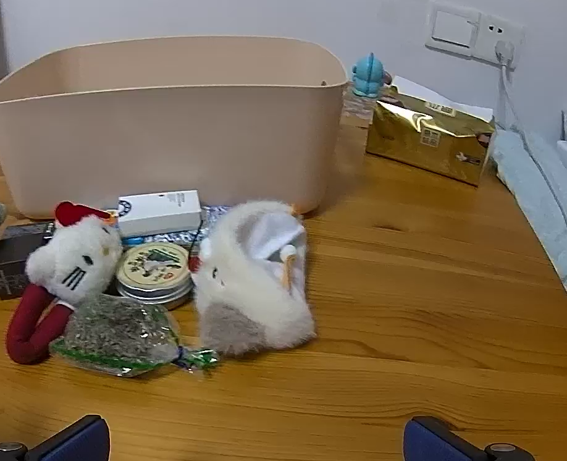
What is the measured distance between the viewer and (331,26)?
0.729 meters

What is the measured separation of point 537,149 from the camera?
0.557 meters

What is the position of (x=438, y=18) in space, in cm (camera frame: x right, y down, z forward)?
(26.1, -37.0, 69.9)

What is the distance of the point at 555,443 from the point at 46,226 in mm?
380

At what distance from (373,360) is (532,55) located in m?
0.721

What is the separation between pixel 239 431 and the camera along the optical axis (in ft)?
0.711

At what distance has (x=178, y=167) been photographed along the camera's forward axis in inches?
13.17

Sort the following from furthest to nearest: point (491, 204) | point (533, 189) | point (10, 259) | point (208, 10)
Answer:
point (208, 10) > point (533, 189) > point (491, 204) > point (10, 259)

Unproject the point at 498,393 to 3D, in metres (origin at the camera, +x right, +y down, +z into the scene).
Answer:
(0.133, 0.094, 0.246)

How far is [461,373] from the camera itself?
259mm

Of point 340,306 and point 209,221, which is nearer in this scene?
point 340,306

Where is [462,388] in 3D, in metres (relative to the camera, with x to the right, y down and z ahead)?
(0.108, 0.090, 0.249)

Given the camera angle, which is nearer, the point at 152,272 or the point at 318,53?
the point at 152,272

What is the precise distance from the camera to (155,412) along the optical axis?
221mm

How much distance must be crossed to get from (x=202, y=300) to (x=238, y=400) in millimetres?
65

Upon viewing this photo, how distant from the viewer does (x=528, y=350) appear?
10.96 inches

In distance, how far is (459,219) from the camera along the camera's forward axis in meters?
0.416

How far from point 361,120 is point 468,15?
32.0cm

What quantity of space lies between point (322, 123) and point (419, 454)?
0.259 meters

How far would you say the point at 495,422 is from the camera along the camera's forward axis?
228 mm

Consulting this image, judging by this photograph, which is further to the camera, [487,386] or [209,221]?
[209,221]

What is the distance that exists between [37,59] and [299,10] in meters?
0.455

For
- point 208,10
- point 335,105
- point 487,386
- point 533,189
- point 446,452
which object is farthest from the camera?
point 208,10
